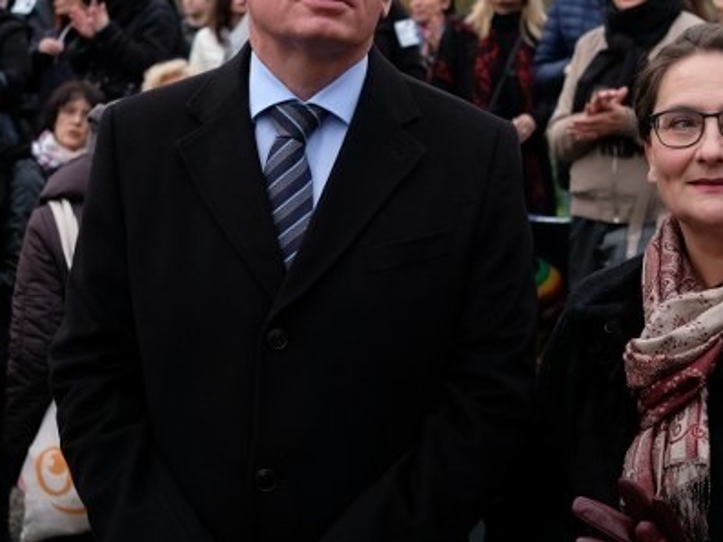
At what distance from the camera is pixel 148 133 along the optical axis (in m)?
2.60

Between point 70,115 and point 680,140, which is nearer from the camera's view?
point 680,140

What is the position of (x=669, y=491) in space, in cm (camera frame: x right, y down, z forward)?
(51, 37, 234)

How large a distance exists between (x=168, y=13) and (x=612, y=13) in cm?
345

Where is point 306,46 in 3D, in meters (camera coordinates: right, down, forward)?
(-0.10, -0.40, 2.51)

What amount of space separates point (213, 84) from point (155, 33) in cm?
560

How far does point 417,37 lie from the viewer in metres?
7.34

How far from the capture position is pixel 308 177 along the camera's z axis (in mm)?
2549

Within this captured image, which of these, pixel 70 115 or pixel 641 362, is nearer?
pixel 641 362

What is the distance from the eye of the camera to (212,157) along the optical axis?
99.6 inches

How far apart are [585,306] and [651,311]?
0.16m

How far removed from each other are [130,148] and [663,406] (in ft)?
3.49

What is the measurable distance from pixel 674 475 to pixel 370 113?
83 centimetres

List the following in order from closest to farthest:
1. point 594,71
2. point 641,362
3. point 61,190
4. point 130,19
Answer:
1. point 641,362
2. point 61,190
3. point 594,71
4. point 130,19

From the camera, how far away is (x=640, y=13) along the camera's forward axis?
5.34 meters

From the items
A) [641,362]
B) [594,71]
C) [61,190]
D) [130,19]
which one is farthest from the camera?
[130,19]

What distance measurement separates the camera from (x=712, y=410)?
2369 millimetres

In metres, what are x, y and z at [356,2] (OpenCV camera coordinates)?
(-0.01, -0.47, 2.48)

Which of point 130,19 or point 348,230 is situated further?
point 130,19

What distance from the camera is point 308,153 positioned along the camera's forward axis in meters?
2.57

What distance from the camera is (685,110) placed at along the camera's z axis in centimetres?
241

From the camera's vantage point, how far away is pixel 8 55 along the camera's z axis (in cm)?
785

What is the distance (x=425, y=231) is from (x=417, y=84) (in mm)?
338
